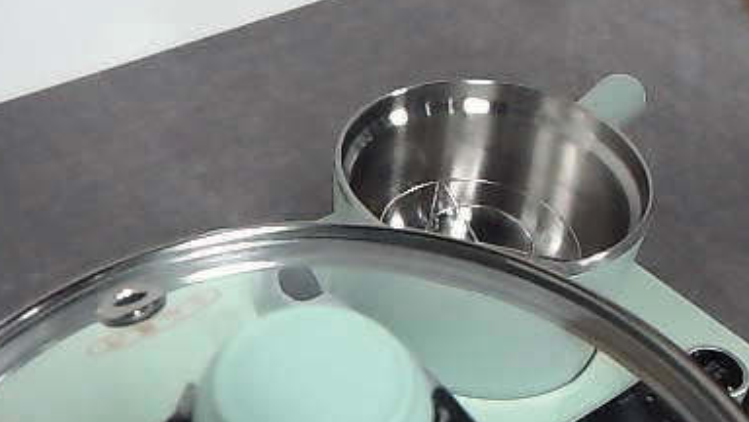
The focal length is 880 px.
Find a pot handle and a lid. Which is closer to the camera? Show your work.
Pot handle: at (619, 98), depth ≈ 53.0 cm
Lid: at (236, 337), depth ≈ 11.8 cm
Depths: 11.8 < 53.0
Closer: lid
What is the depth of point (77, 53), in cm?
75.1
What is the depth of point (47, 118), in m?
0.72
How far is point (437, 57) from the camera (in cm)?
79.2
